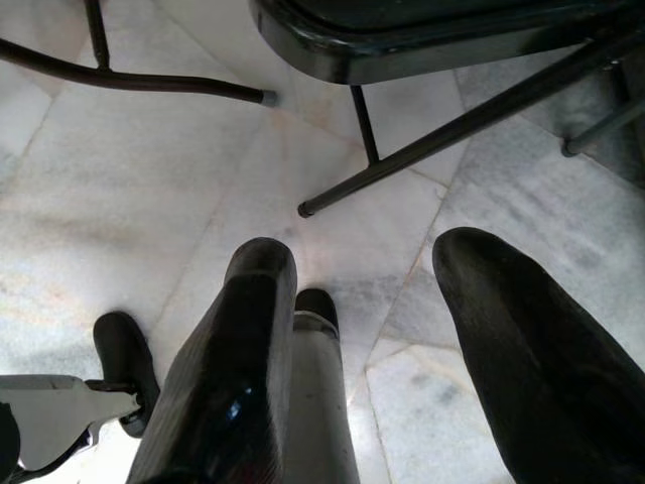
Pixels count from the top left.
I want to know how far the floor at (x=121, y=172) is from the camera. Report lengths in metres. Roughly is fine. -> The camera is 0.64 m from the floor at (x=121, y=172).
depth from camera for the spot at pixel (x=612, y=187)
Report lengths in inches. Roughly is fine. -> 26 in from the camera.
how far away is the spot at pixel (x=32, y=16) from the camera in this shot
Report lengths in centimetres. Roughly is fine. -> The spot at pixel (x=32, y=16) sits about 66 cm away.
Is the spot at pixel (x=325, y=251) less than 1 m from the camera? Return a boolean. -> True
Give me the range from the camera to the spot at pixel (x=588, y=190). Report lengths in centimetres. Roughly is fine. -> It's roughly 65 cm from the lens.
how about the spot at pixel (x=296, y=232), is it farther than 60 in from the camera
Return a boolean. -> False
